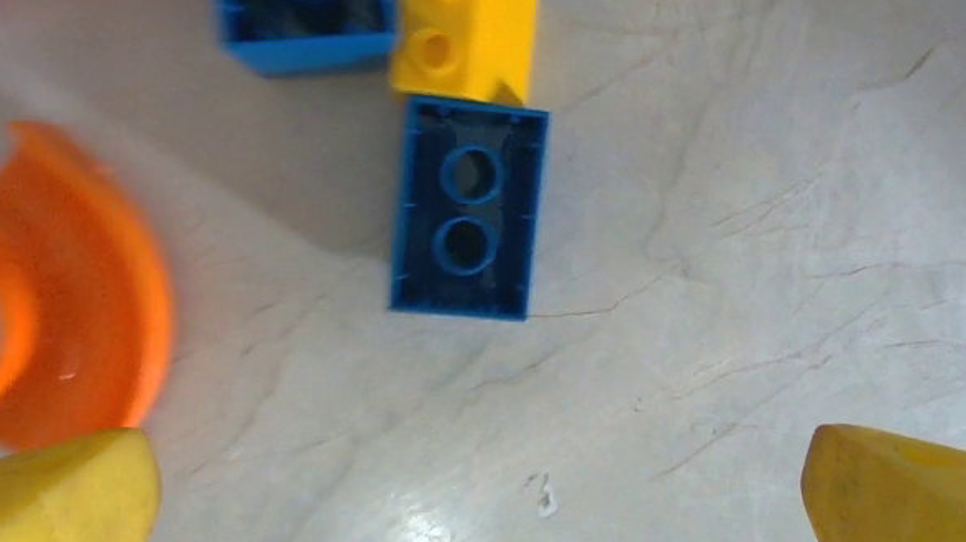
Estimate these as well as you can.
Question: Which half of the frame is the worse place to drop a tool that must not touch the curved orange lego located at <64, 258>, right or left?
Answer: left

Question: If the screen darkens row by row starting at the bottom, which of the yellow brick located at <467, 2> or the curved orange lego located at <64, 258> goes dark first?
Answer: the curved orange lego

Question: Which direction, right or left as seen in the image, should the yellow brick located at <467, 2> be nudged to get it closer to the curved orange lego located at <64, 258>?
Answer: left

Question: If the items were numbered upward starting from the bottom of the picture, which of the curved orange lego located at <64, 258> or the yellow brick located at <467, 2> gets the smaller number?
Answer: the curved orange lego

